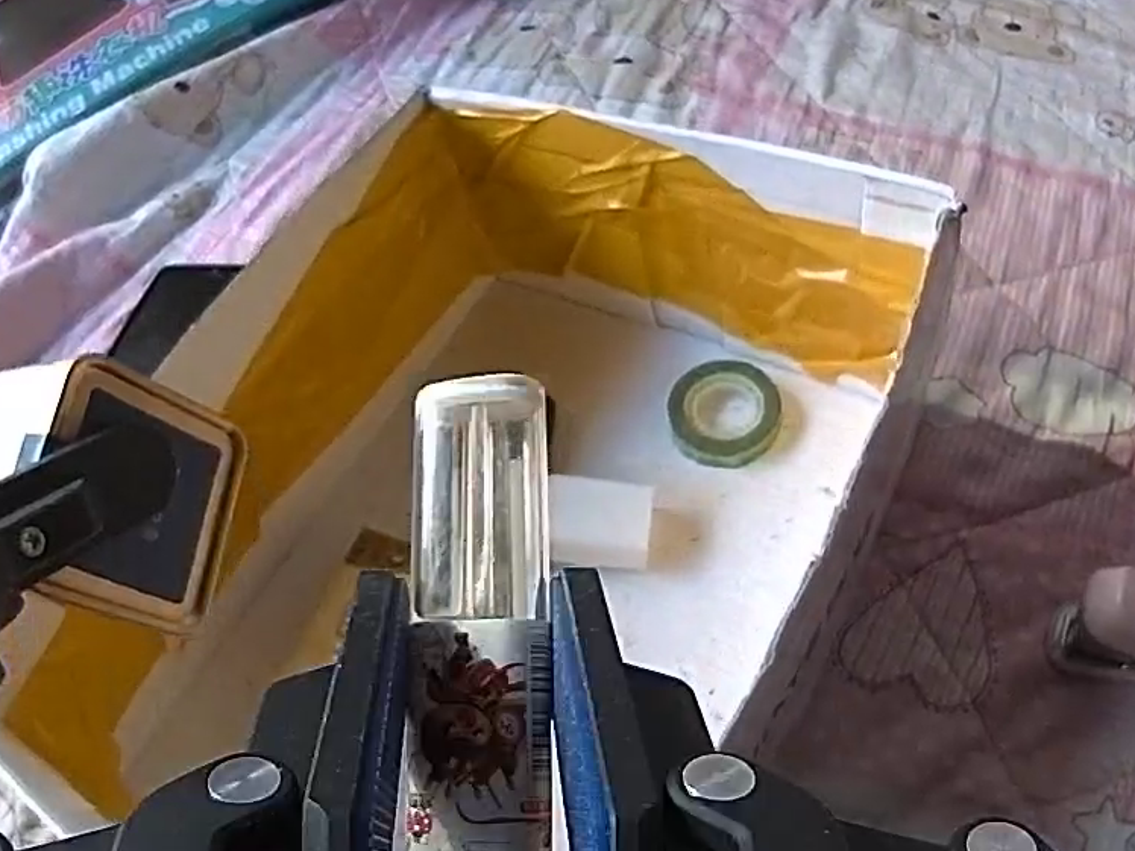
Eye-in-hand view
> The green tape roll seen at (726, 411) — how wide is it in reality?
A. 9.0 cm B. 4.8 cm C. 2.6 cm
B
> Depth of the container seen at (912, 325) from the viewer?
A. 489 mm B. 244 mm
B
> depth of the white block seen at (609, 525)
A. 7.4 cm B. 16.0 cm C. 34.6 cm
C
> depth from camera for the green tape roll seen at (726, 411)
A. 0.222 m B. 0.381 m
B
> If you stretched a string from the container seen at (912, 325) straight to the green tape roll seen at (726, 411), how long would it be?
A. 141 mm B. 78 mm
A
